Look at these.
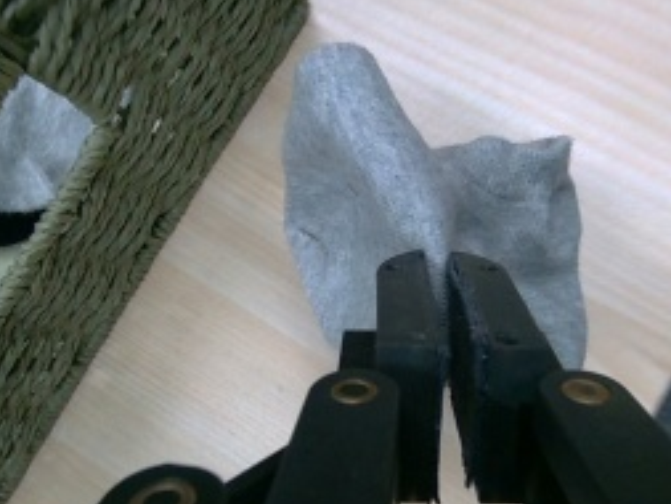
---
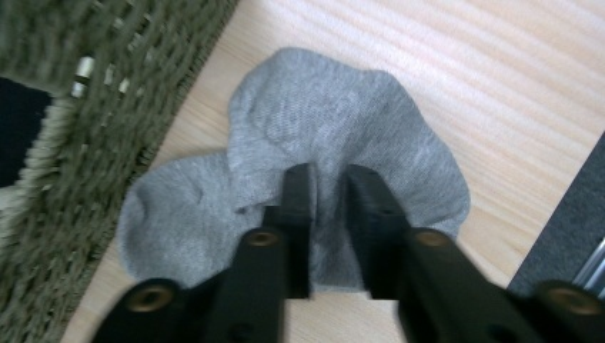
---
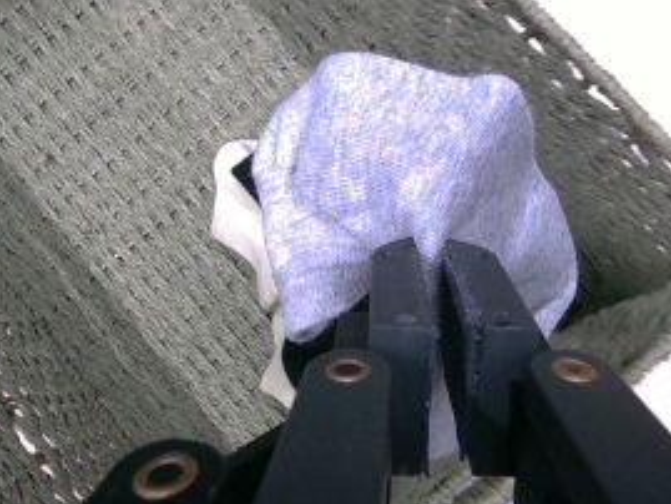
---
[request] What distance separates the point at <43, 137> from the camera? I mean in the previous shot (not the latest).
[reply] Close to 92 millimetres.
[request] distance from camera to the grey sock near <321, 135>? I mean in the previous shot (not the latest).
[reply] Roughly 107 millimetres.
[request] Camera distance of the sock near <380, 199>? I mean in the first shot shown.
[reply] It's 130 millimetres away.
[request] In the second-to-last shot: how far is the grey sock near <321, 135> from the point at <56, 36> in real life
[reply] I'd say 78 millimetres.
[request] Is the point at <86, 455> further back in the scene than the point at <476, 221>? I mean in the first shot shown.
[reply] yes
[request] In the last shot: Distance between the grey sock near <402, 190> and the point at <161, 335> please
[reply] ~223 millimetres
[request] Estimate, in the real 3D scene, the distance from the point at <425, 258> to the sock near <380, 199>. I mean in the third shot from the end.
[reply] roughly 21 millimetres
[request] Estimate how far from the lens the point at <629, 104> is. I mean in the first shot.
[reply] I'd say 214 millimetres.
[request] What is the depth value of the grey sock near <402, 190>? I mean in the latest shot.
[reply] About 116 millimetres from the camera.
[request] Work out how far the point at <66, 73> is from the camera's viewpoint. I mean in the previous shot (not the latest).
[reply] Looks like 87 millimetres.
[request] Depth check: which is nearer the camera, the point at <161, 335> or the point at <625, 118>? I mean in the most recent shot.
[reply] Should be the point at <625, 118>.
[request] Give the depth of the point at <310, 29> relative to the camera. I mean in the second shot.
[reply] Roughly 157 millimetres.
